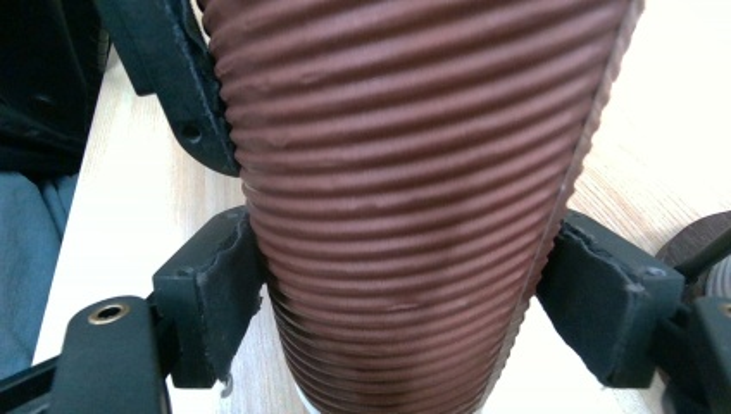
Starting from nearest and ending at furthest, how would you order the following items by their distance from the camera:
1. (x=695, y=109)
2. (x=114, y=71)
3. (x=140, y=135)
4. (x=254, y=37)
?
(x=254, y=37), (x=695, y=109), (x=140, y=135), (x=114, y=71)

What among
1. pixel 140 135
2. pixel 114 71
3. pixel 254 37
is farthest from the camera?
pixel 114 71

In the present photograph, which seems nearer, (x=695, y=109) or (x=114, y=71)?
(x=695, y=109)

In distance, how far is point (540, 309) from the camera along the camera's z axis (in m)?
0.156

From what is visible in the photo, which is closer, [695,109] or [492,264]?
[492,264]

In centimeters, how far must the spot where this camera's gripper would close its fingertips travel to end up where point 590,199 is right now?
12.5

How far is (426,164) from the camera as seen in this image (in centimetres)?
4.9

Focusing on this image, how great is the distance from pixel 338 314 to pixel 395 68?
0.139 feet

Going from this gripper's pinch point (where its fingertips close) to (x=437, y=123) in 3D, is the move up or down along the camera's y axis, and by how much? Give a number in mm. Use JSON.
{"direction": "up", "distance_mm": 17}

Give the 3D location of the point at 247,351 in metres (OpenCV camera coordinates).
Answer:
(-0.050, 0.061, 0.158)

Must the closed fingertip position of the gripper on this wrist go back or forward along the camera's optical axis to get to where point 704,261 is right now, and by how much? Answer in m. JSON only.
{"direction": "forward", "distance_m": 0.022}

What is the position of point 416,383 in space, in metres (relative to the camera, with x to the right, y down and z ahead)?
(0.010, 0.035, 0.073)

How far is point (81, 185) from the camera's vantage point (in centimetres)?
22.4

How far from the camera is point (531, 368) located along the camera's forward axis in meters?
0.144

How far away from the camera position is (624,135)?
0.669 feet

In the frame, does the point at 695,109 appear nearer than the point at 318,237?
No

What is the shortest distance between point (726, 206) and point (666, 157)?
3.4cm

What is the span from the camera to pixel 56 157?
266 mm

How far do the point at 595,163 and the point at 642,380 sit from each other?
157mm

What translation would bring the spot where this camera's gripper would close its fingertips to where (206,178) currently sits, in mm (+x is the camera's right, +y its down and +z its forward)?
(-101, -23, 104)

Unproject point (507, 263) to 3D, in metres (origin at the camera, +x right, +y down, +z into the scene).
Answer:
(0.024, 0.009, 0.063)

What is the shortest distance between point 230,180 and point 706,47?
30.8 cm

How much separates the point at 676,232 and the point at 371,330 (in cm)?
17.6

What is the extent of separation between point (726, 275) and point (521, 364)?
78 mm

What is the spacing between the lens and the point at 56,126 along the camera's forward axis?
0.280m

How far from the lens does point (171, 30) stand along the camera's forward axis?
2.42 inches

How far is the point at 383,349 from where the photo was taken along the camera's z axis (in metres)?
0.068
